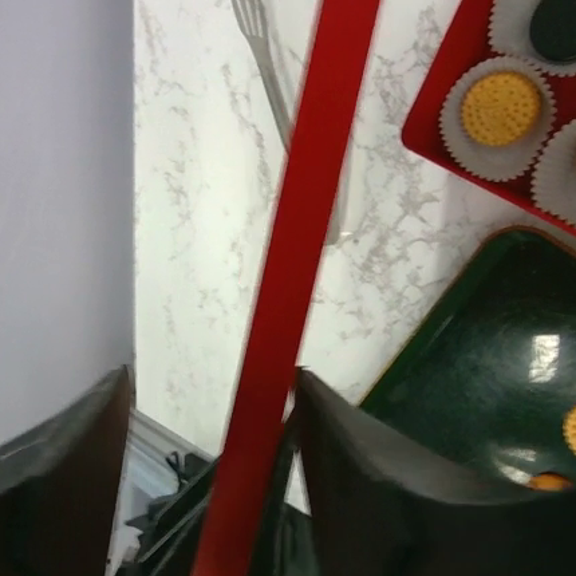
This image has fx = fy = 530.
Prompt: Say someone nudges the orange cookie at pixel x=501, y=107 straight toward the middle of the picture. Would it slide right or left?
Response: left

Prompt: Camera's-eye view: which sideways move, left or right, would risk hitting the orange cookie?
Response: right

